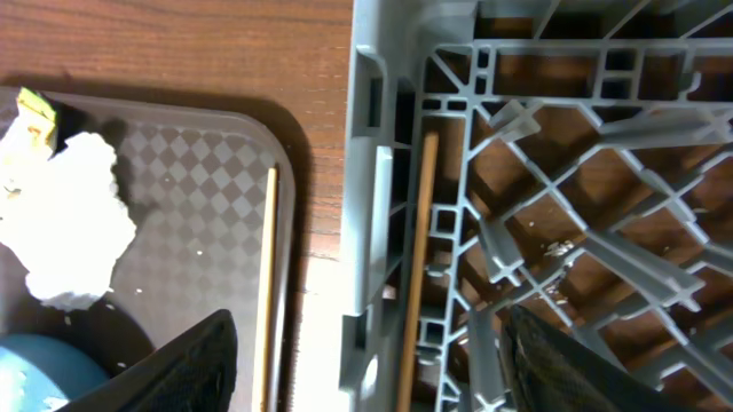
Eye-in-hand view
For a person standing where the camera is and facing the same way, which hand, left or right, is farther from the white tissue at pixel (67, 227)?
Right

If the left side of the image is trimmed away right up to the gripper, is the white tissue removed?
Yes

